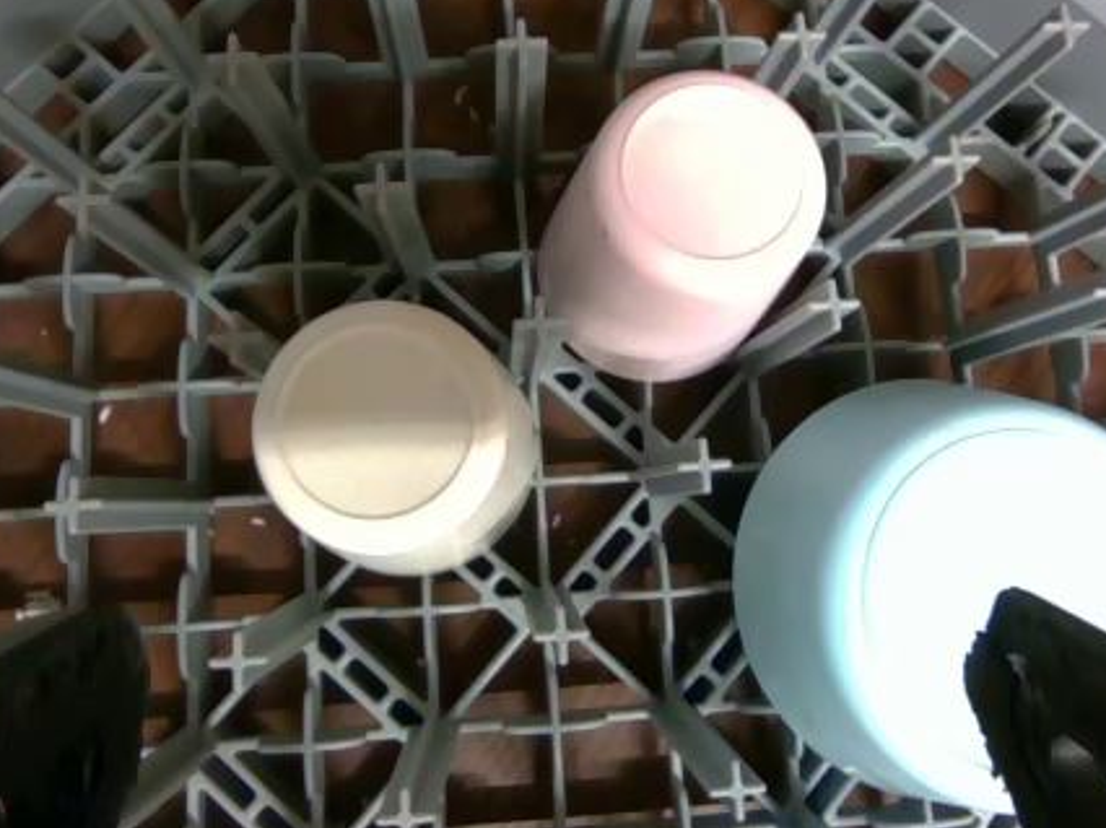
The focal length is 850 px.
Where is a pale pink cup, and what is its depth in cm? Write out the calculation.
Location: (689, 214)
Edge pixels: (583, 162), (777, 291)
Apparent size = √((777 − 583)² + (291 − 162)²) = 233 px
Physical size ≈ 5.7 cm
Depth = focal length × physical size ÷ apparent size = 850 × 5.7 ÷ 233 = 20.8 cm
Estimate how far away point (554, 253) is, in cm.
25.7
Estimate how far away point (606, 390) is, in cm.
28.8
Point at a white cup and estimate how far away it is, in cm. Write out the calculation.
Location: (393, 445)
Edge pixels: (302, 529), (484, 347)
Apparent size = √((484 − 302)² + (529 − 347)²) = 257 px
Physical size ≈ 5.7 cm
Depth = focal length × physical size ÷ apparent size = 850 × 5.7 ÷ 257 = 18.9 cm
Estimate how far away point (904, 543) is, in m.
0.196
